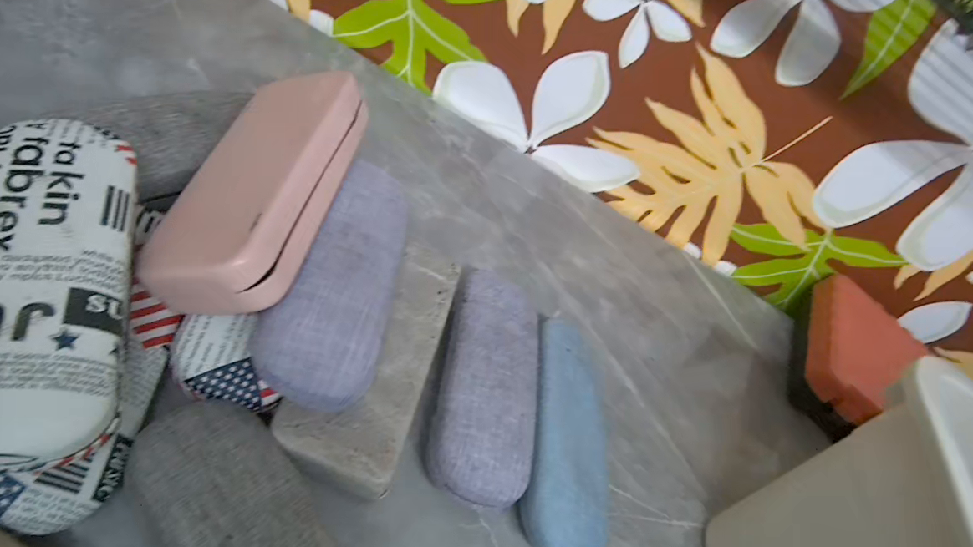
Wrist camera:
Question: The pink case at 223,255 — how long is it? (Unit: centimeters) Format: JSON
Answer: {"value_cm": 15.8}

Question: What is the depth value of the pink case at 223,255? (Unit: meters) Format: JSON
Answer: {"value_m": 0.249}

